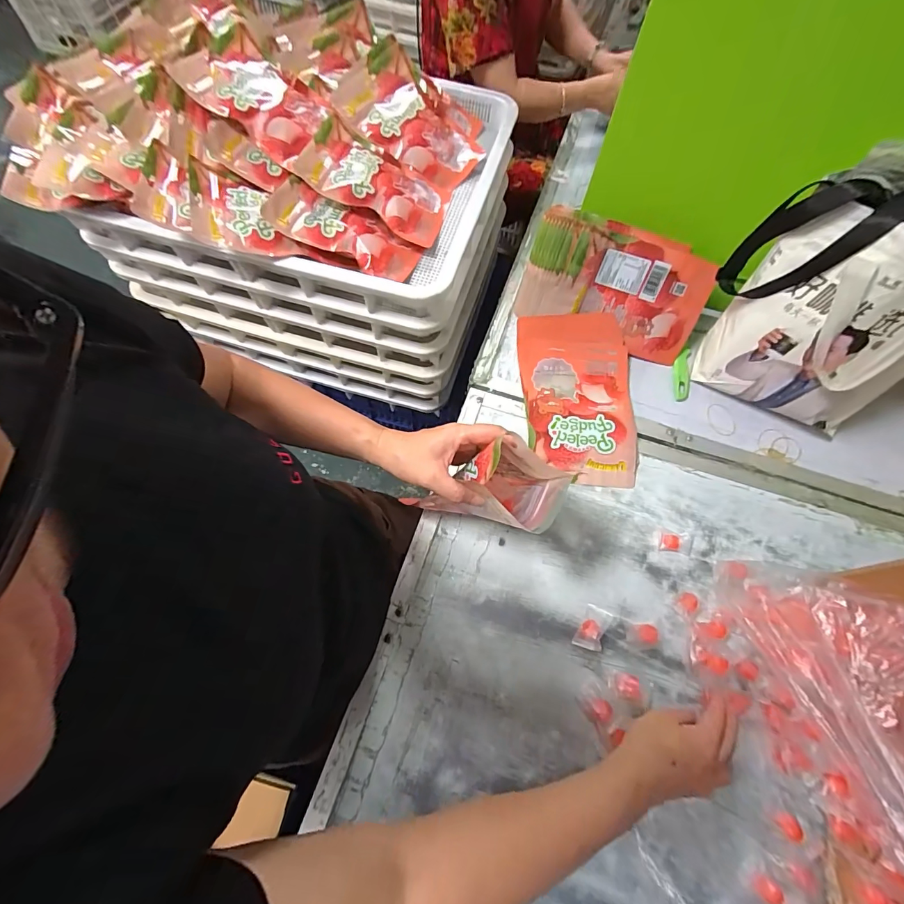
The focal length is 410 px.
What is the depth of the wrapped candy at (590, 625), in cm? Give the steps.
Edges: (601, 608), (585, 649)
Actual size ≈ 5.4 cm
Size in the image = √((601 − 585)² + (649 − 608)²) = 44 px
Distance = focal length × actual size / size in the image = 410 × 5.4 / 44 = 50.3 cm
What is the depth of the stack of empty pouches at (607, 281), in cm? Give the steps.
Edges: (528, 253), (701, 314)
Actual size ≈ 28.6 cm
Size in the image = √((701 − 528)² + (314 − 253)²) = 183 px
Distance = focal length × actual size / size in the image = 410 × 28.6 / 183 = 64.1 cm
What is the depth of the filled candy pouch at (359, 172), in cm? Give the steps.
Edges: (310, 140), (437, 237)
Actual size ≈ 24.7 cm
Size in the image = √((437 − 310)² + (237 − 140)²) = 160 px
Distance = focal length × actual size / size in the image = 410 × 24.7 / 160 = 63.3 cm
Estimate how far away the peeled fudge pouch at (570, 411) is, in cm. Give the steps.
Edges: (567, 314), (587, 485)
Actual size ≈ 26.4 cm
Size in the image = √((587 − 567)² + (485 − 314)²) = 172 px
Distance = focal length × actual size / size in the image = 410 × 26.4 / 172 = 62.9 cm
